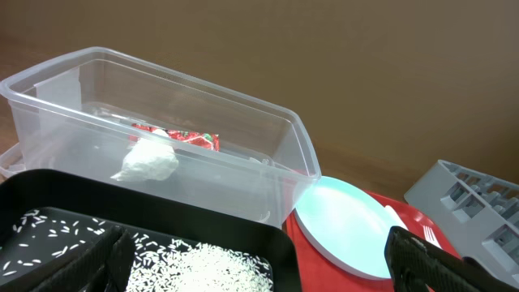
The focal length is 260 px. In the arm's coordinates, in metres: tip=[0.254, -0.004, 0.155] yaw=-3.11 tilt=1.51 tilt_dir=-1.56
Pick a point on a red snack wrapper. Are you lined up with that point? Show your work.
Red snack wrapper: at (206, 140)
Going straight down, the gripper lands: below the picture
Gap right in the picture ≈ -0.036 m
Gap up in the picture ≈ 0.301 m
Picture right, in the arm's axes = (cos(yaw), sin(yaw)) = (cos(-3.11), sin(-3.11)) = (-1.000, -0.032)
Picture up, in the arm's axes = (-sin(yaw), cos(yaw)) = (0.032, -1.000)
Move = gap right × picture right + gap up × picture up = -0.036 × (-1.000, -0.032) + 0.301 × (0.032, -1.000) = (0.046, -0.300) m
Goal = tip + move = (0.254, -0.004) + (0.046, -0.300) = (0.300, -0.304) m
Length of the move = √(0.046² + (-0.300)²) = 0.304 m
Lined up (within 0.02 m)? 0.304 ≥ 0.02, so no
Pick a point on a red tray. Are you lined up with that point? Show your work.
Red tray: at (323, 278)
Going straight down, the gripper lands: below the picture
Gap right in the picture ≈ 0.141 m
Gap up in the picture ≈ 0.119 m
Picture right, in the arm's axes = (cos(yaw), sin(yaw)) = (cos(-3.11), sin(-3.11)) = (-1.000, -0.032)
Picture up, in the arm's axes = (-sin(yaw), cos(yaw)) = (0.032, -1.000)
Move = gap right × picture right + gap up × picture up = 0.141 × (-1.000, -0.032) + 0.119 × (0.032, -1.000) = (-0.137, -0.124) m
Goal = tip + move = (0.254, -0.004) + (-0.137, -0.124) = (0.117, -0.128) m
Length of the move = √((-0.137)² + (-0.124)²) = 0.185 m
Lined up (within 0.02 m)? 0.185 ≥ 0.02, so no
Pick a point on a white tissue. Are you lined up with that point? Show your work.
White tissue: at (150, 162)
Going straight down, the gripper lands: below the picture
Gap right in the picture ≈ -0.076 m
Gap up in the picture ≈ 0.148 m
Picture right, in the arm's axes = (cos(yaw), sin(yaw)) = (cos(-3.11), sin(-3.11)) = (-1.000, -0.032)
Picture up, in the arm's axes = (-sin(yaw), cos(yaw)) = (0.032, -1.000)
Move = gap right × picture right + gap up × picture up = -0.076 × (-1.000, -0.032) + 0.148 × (0.032, -1.000) = (0.081, -0.146) m
Goal = tip + move = (0.254, -0.004) + (0.081, -0.146) = (0.335, -0.150) m
Length of the move = √(0.081² + (-0.146)²) = 0.167 m
Lined up (within 0.02 m)? 0.167 ≥ 0.02, so no
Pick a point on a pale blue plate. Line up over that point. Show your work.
Pale blue plate: at (345, 221)
Going straight down, the gripper lands: below the picture
Gap right in the picture ≈ 0.197 m
Gap up in the picture ≈ 0.221 m
Picture right, in the arm's axes = (cos(yaw), sin(yaw)) = (cos(-3.11), sin(-3.11)) = (-1.000, -0.032)
Picture up, in the arm's axes = (-sin(yaw), cos(yaw)) = (0.032, -1.000)
Move = gap right × picture right + gap up × picture up = 0.197 × (-1.000, -0.032) + 0.221 × (0.032, -1.000) = (-0.190, -0.227) m
Goal = tip + move = (0.254, -0.004) + (-0.190, -0.227) = (0.064, -0.231) m
Length of the move = √((-0.190)² + (-0.227)²) = 0.296 m
Lined up before the move (within 0.02 m)? 0.296 ≥ 0.02, so no
